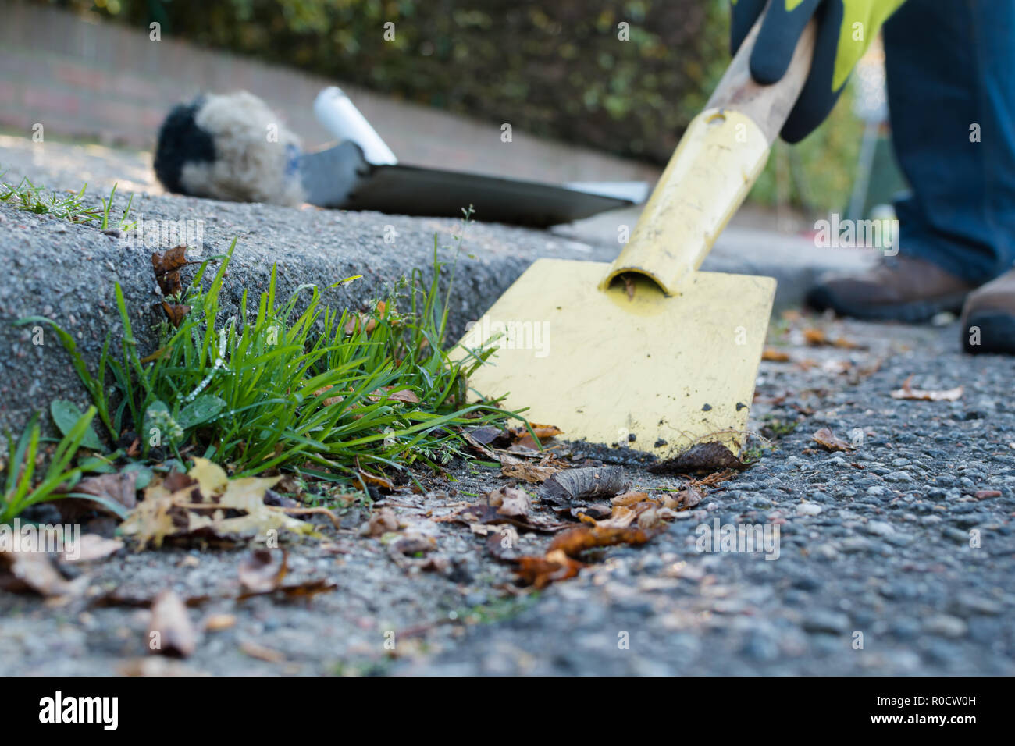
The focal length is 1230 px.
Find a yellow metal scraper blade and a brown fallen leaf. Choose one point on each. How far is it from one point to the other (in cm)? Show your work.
Yellow metal scraper blade: at (626, 353), depth ≈ 73.7 cm
Brown fallen leaf: at (207, 509), depth ≈ 56.2 cm
Gap in the image plane ≈ 22.1 cm
Depth gap = 73.7 − 56.2 = 17.5 cm
Straight-line distance = √(gap in the image plane² + depth gap²) = √(22.1² + 17.5²) = 28.2 cm
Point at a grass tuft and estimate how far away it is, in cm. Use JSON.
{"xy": [293, 381], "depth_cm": 62.4}
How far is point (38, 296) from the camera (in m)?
0.572
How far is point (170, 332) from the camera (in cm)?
61.7
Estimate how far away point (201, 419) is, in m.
0.593
